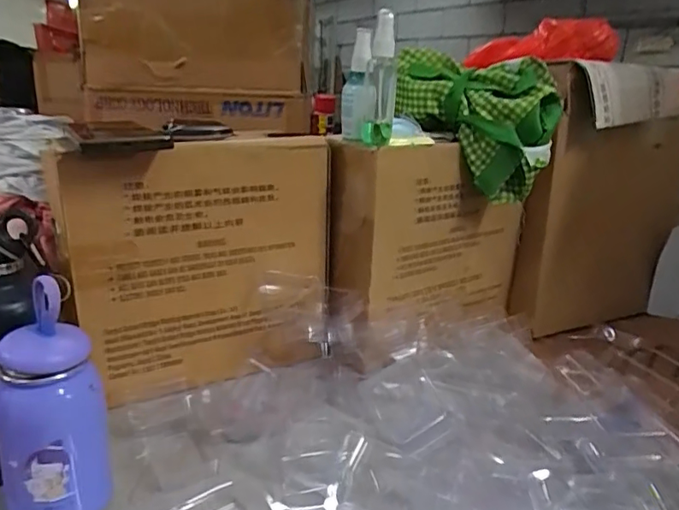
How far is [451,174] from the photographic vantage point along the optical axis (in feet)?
2.14

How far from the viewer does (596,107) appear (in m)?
0.67

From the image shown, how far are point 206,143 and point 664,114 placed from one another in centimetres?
65.3

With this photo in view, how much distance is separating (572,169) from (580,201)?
0.06 meters

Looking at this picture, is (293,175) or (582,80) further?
(582,80)

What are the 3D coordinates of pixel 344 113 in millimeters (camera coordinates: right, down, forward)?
(6, -168, 633)

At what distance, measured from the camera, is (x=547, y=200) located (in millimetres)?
713

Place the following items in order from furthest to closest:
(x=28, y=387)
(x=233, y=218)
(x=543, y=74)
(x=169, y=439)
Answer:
(x=543, y=74) > (x=233, y=218) > (x=169, y=439) > (x=28, y=387)

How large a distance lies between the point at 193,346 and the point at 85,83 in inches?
17.86

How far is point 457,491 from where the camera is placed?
0.45 m

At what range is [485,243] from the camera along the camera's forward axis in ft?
2.36

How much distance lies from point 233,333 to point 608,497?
0.40 m

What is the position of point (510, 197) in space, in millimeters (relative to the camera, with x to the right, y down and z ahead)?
(211, -71, 658)

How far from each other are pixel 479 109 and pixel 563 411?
0.35 meters

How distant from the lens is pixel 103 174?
50.2 centimetres

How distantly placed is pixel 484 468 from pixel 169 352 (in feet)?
1.13

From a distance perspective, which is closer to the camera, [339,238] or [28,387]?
[28,387]

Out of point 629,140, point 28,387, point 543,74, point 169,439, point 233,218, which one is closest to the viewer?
point 28,387

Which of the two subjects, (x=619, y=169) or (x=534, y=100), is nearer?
(x=534, y=100)

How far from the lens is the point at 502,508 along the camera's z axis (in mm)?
442

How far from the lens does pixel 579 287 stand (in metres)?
0.80

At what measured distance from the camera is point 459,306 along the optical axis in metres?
0.74

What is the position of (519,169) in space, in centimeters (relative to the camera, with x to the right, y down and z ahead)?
(21.5, -10.3, 63.9)
